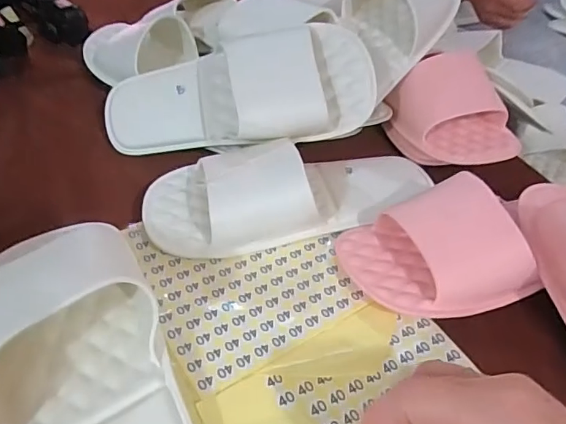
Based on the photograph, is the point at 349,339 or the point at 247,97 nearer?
the point at 349,339

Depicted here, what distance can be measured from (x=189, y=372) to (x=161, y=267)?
90 mm

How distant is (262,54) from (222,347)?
239mm

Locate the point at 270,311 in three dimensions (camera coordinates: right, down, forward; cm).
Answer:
(-0.9, 7.0, 34.1)

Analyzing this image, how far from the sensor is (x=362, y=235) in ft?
1.275

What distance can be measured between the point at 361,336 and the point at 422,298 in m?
0.051

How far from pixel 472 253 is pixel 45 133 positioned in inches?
15.81

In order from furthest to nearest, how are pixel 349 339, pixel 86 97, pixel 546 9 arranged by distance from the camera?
pixel 546 9
pixel 86 97
pixel 349 339

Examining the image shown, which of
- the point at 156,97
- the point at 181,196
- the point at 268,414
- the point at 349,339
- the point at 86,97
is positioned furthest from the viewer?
the point at 86,97

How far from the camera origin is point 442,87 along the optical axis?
497 millimetres

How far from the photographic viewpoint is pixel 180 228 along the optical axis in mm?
374

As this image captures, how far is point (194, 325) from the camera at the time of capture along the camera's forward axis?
1.076 ft

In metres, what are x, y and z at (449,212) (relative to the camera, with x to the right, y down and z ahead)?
(0.119, 0.000, 0.358)

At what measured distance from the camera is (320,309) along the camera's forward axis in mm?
344

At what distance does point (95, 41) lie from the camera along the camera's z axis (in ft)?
1.797

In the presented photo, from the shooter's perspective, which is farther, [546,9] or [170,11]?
[546,9]

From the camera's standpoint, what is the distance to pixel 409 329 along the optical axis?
0.338m

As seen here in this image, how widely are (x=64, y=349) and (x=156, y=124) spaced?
0.233m

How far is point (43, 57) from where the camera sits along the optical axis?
0.581 metres

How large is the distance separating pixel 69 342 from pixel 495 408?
0.239 m

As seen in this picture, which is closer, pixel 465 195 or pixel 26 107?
pixel 465 195

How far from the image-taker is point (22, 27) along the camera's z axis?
0.609m

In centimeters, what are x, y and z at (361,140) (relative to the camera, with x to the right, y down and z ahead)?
(8.0, -7.3, 50.2)
